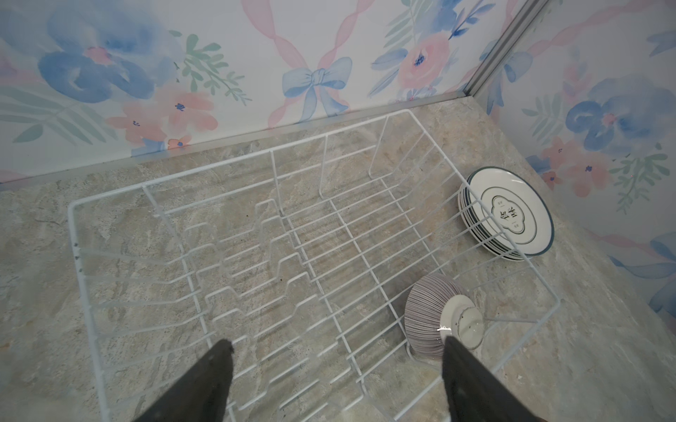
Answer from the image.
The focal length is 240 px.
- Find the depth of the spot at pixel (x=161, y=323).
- I'd estimate 296mm.
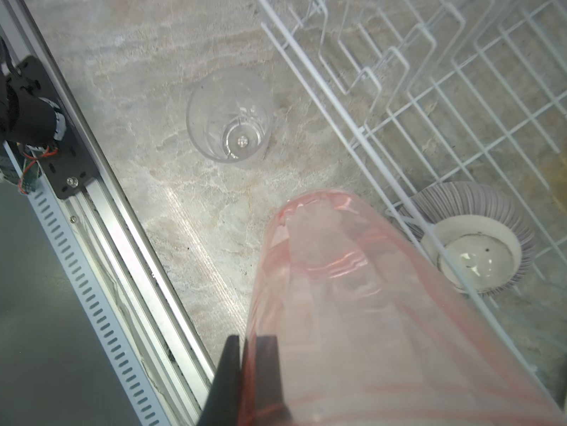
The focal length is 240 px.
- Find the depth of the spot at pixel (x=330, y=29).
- I'd estimate 305mm.
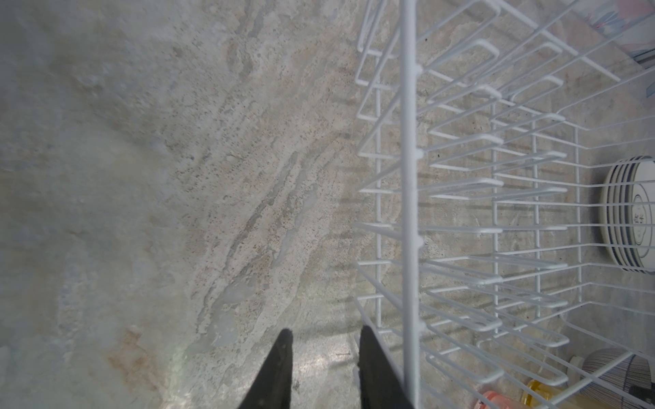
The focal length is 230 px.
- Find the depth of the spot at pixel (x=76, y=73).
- I'd estimate 126mm.
